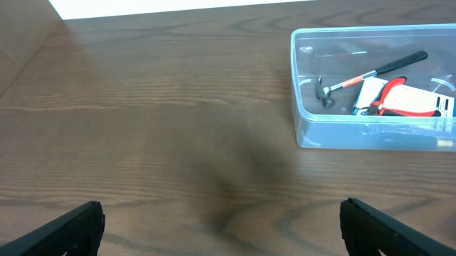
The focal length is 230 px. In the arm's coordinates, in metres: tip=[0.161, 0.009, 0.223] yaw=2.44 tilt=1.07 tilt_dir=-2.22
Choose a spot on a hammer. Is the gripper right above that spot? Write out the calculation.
Hammer: at (418, 56)
Spot straight below the gripper: below the picture
Gap right in the picture ≈ 0.295 m
Gap up in the picture ≈ 0.290 m
Picture right, in the arm's axes = (cos(yaw), sin(yaw)) = (cos(2.44), sin(2.44)) = (-0.764, 0.645)
Picture up, in the arm's axes = (-sin(yaw), cos(yaw)) = (-0.645, -0.764)
Move = gap right · picture right + gap up · picture up = 0.295 · (-0.764, 0.645) + 0.290 · (-0.645, -0.764) = (-0.412, -0.031) m
Target = tip + move = (0.161, 0.009) + (-0.412, -0.031) = (-0.251, -0.022) m
Distance to move = √((-0.412)² + (-0.031)²) = 0.413 m
Lined up (within 0.02 m)? 0.413 ≥ 0.02, so no
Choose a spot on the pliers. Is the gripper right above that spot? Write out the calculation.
Pliers: at (375, 110)
Spot straight below the gripper: below the picture
Gap right in the picture ≈ 0.211 m
Gap up in the picture ≈ 0.204 m
Picture right, in the arm's axes = (cos(yaw), sin(yaw)) = (cos(2.44), sin(2.44)) = (-0.764, 0.645)
Picture up, in the arm's axes = (-sin(yaw), cos(yaw)) = (-0.645, -0.764)
Move = gap right · picture right + gap up · picture up = 0.211 · (-0.764, 0.645) + 0.204 · (-0.645, -0.764) = (-0.293, -0.020) m
Target = tip + move = (0.161, 0.009) + (-0.293, -0.020) = (-0.132, -0.011) m
Distance to move = √((-0.293)² + (-0.020)²) = 0.294 m
Lined up (within 0.02 m)? 0.294 ≥ 0.02, so no
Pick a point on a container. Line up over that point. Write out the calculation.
Container: at (336, 52)
Spot straight below the gripper: below the picture
Gap right in the picture ≈ 0.171 m
Gap up in the picture ≈ 0.316 m
Picture right, in the arm's axes = (cos(yaw), sin(yaw)) = (cos(2.44), sin(2.44)) = (-0.764, 0.645)
Picture up, in the arm's axes = (-sin(yaw), cos(yaw)) = (-0.645, -0.764)
Move = gap right · picture right + gap up · picture up = 0.171 · (-0.764, 0.645) + 0.316 · (-0.645, -0.764) = (-0.334, -0.131) m
Target = tip + move = (0.161, 0.009) + (-0.334, -0.131) = (-0.173, -0.122) m
Distance to move = √((-0.334)² + (-0.131)²) = 0.359 m
Lined up to begin with (within 0.02 m)? 0.359 ≥ 0.02, so no
